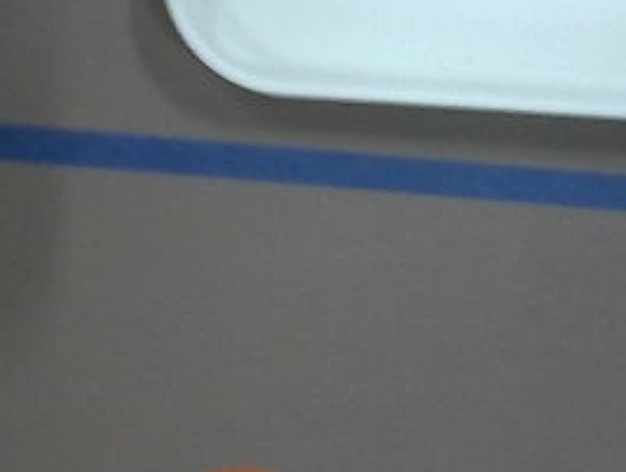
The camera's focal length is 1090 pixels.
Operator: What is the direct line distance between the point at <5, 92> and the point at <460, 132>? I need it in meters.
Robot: 0.125m.
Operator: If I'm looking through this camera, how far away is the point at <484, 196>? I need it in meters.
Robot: 0.308m.
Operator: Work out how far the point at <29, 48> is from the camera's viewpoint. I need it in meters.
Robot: 0.283m.
